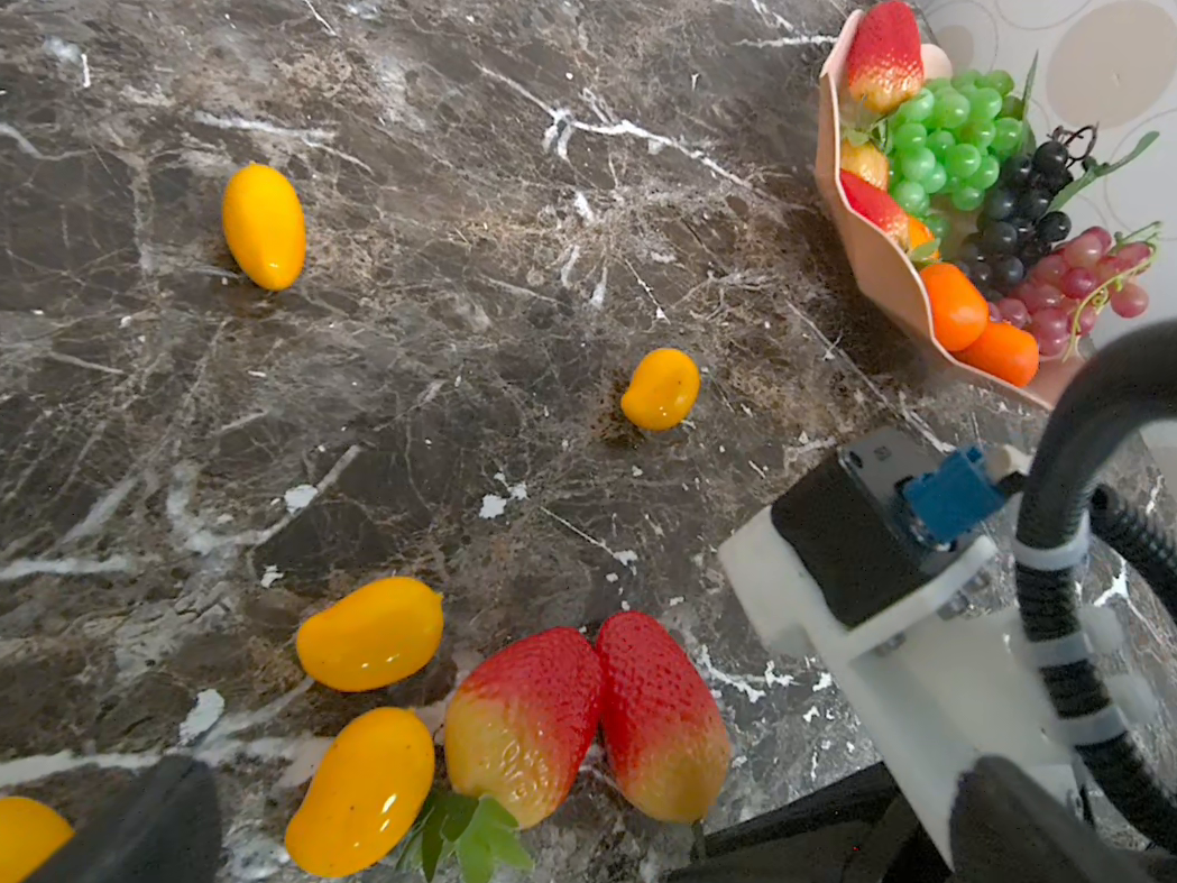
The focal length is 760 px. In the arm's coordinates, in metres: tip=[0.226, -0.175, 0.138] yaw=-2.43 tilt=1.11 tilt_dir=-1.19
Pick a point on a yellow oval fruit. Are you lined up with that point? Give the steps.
Yellow oval fruit: at (370, 783)
Going straight down, the gripper lands at: (303, 838)
Error right in the picture ≈ 0.013 m
Error up in the picture ≈ 0.010 m
Picture right, in the arm's axes = (cos(yaw), sin(yaw)) = (cos(-2.43), sin(-2.43)) = (-0.757, -0.653)
Picture up, in the arm's axes = (-sin(yaw), cos(yaw)) = (0.653, -0.757)
Move = error right * picture right + error up * picture up = 0.013 * (-0.757, -0.653) + 0.010 * (0.653, -0.757) = (-0.003, -0.016) m
New position = tip + move = (0.226, -0.175) + (-0.003, -0.016) = (0.223, -0.191) m
Distance to move = sqrt((-0.003)^2 + (-0.016)^2) = 0.016 m
Lined up (within 0.02 m)? 0.016 < 0.02, so yes
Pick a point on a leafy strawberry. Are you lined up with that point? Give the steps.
Leafy strawberry: at (520, 723)
Going straight down, the gripper lands at: (303, 838)
Error right in the picture ≈ 0.047 m
Error up in the picture ≈ 0.024 m
Picture right, in the arm's axes = (cos(yaw), sin(yaw)) = (cos(-2.43), sin(-2.43)) = (-0.757, -0.653)
Picture up, in the arm's axes = (-sin(yaw), cos(yaw)) = (0.653, -0.757)
Move = error right * picture right + error up * picture up = 0.047 * (-0.757, -0.653) + 0.024 * (0.653, -0.757) = (-0.020, -0.049) m
New position = tip + move = (0.226, -0.175) + (-0.020, -0.049) = (0.206, -0.224) m
Distance to move = sqrt((-0.020)^2 + (-0.049)^2) = 0.053 m
Lined up (within 0.02 m)? 0.053 >= 0.02, so no
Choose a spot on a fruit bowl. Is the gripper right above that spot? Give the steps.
Fruit bowl: at (879, 265)
Going straight down, the gripper lands at: (303, 838)
Error right in the picture ≈ 0.228 m
Error up in the picture ≈ 0.230 m
Picture right, in the arm's axes = (cos(yaw), sin(yaw)) = (cos(-2.43), sin(-2.43)) = (-0.757, -0.653)
Picture up, in the arm's axes = (-sin(yaw), cos(yaw)) = (0.653, -0.757)
Move = error right * picture right + error up * picture up = 0.228 * (-0.757, -0.653) + 0.230 * (0.653, -0.757) = (-0.022, -0.323) m
New position = tip + move = (0.226, -0.175) + (-0.022, -0.323) = (0.204, -0.498) m
Distance to move = sqrt((-0.022)^2 + (-0.323)^2) = 0.324 m
Lined up (within 0.02 m)? 0.324 >= 0.02, so no
